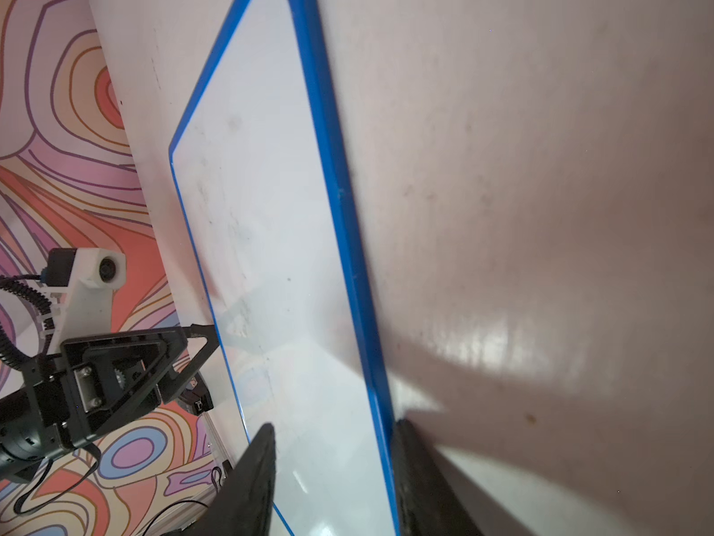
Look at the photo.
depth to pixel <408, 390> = 9.8 cm
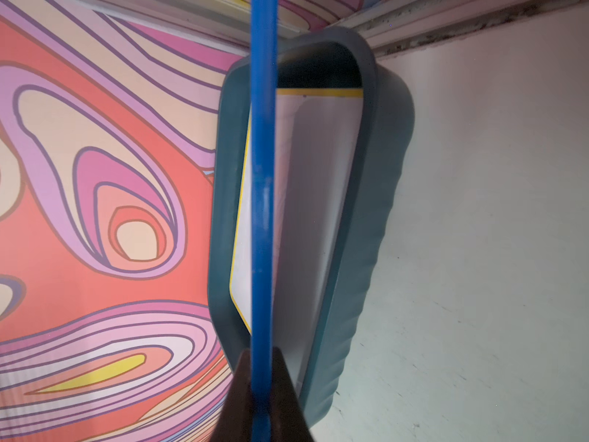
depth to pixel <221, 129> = 32.9 cm
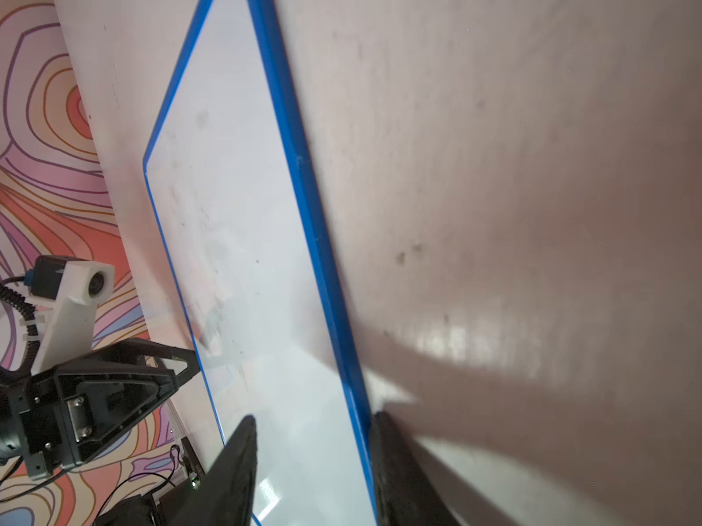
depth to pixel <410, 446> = 9.8 cm
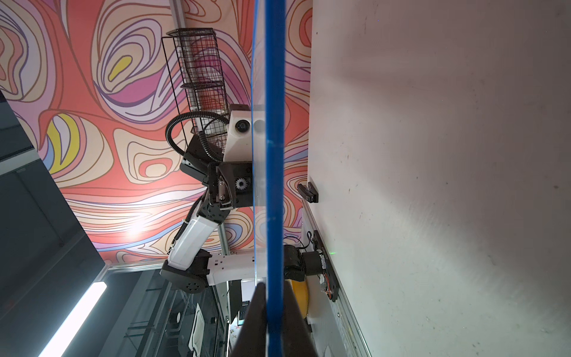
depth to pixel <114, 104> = 63.9 cm
